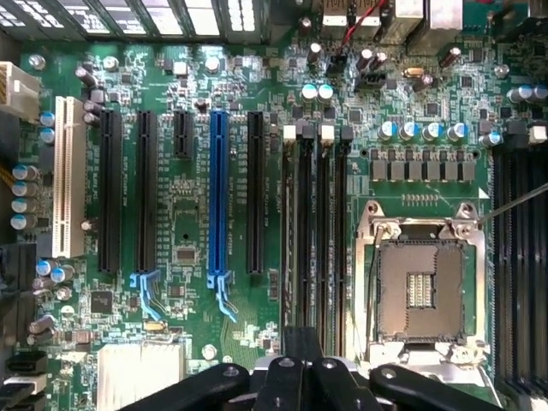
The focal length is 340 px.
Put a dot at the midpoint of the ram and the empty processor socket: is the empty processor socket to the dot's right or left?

right

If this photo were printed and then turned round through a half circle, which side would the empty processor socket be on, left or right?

left

